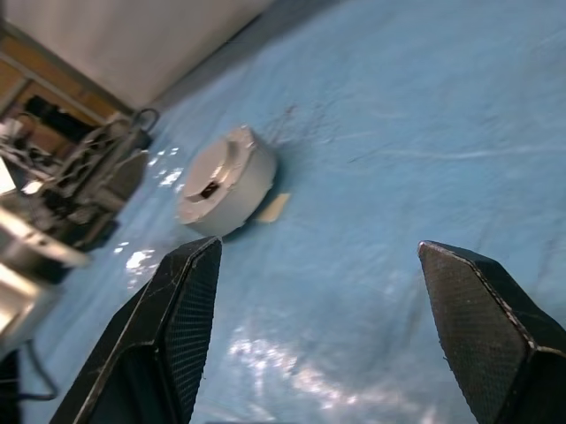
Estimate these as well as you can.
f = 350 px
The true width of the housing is 8.9 centimeters.
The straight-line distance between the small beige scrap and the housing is 4.1 centimeters.
